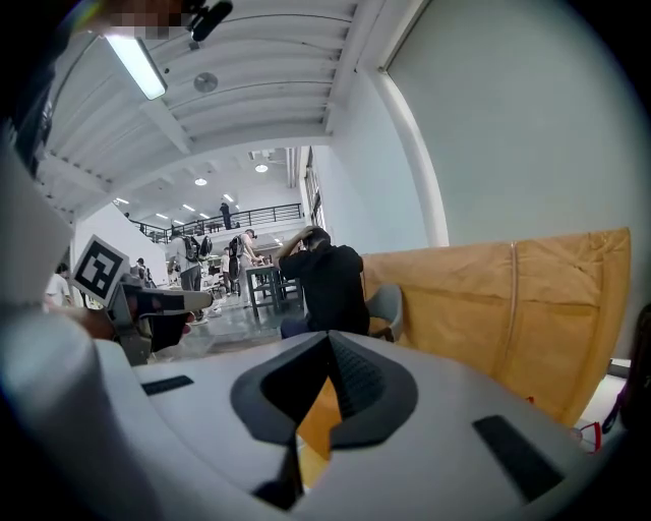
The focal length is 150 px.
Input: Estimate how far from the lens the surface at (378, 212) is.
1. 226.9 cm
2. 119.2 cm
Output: 2.
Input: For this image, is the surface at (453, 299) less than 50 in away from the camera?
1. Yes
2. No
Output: 1.
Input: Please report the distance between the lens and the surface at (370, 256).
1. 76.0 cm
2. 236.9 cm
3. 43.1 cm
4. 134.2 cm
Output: 4.
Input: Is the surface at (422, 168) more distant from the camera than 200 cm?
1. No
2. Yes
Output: 1.
